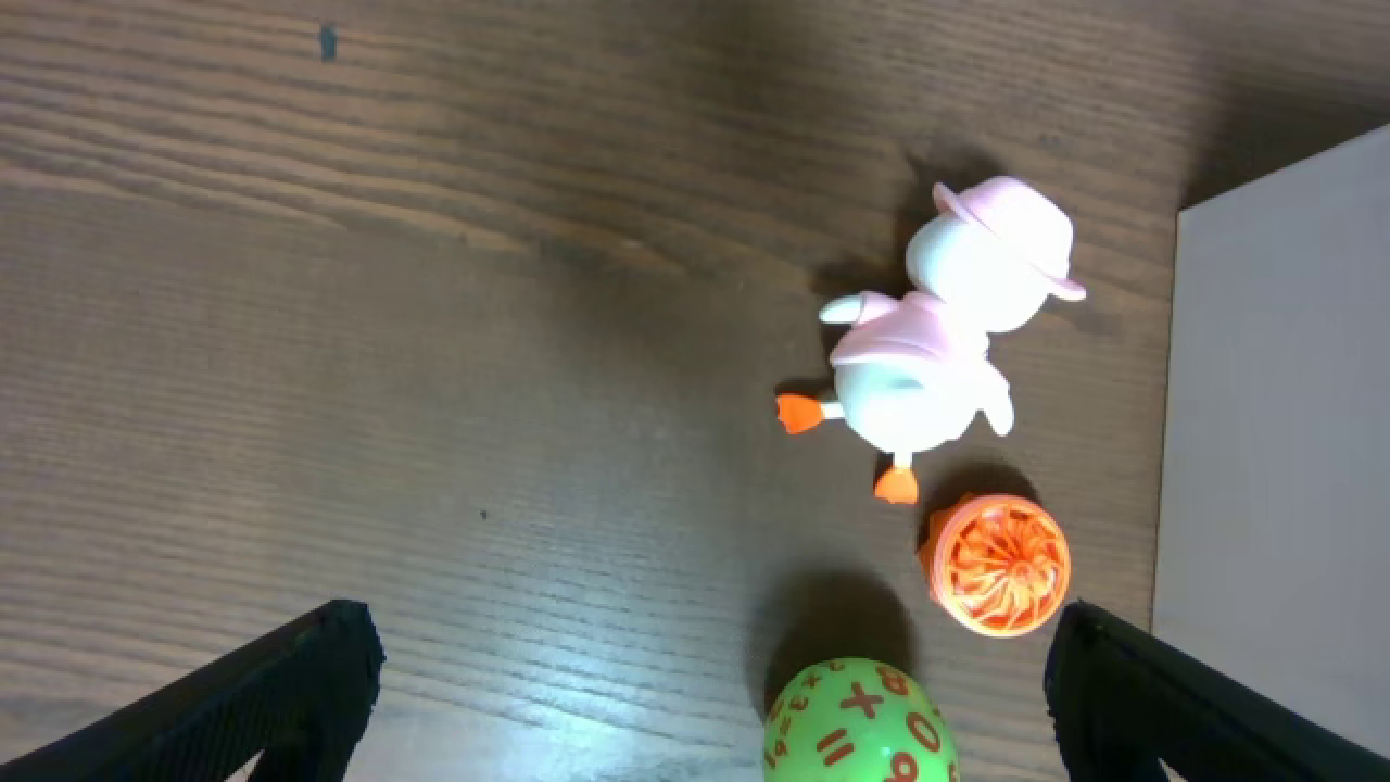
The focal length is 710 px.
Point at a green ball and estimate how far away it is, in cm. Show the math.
Position in the image: (856, 726)
Edge pixels: (767, 720), (941, 720)
Apparent size = 941 − 767 = 174 px
Physical size ≈ 5.7 cm
Depth = focal length × physical size ÷ apparent size = 710 × 5.7 ÷ 174 = 23.3 cm
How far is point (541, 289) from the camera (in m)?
0.278
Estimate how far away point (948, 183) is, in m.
0.290
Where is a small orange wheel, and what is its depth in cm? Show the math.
Position in the image: (995, 557)
Edge pixels: (924, 566), (1069, 566)
Apparent size = 1069 − 924 = 145 px
Physical size ≈ 5.3 cm
Depth = focal length × physical size ÷ apparent size = 710 × 5.3 ÷ 145 = 26.0 cm
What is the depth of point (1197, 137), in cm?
29.8
